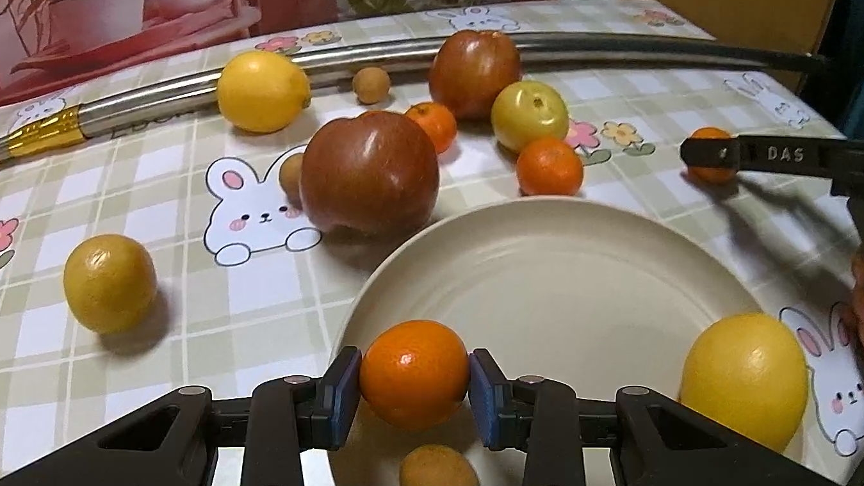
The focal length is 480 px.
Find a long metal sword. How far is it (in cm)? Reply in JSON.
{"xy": [358, 59], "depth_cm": 32.8}
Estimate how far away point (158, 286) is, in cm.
21.5
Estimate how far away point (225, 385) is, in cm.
18.2
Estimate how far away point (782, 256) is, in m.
0.229
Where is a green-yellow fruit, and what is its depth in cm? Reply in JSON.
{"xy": [529, 116], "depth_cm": 25.7}
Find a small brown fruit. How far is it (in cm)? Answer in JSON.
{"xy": [438, 469], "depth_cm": 13.4}
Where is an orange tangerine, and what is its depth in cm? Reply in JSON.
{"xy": [414, 372], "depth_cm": 13.1}
